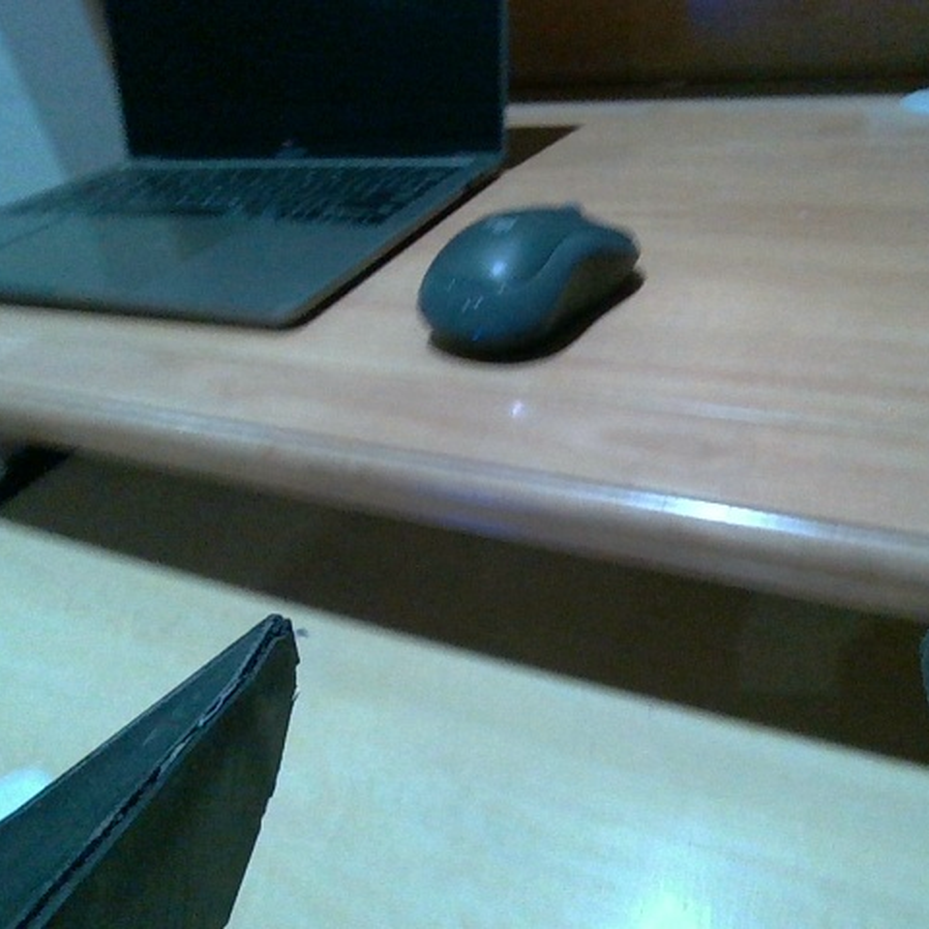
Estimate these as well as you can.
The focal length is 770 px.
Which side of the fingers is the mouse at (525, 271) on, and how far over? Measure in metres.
Left 0.014 m.
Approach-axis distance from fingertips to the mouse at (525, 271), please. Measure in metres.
0.203 m.
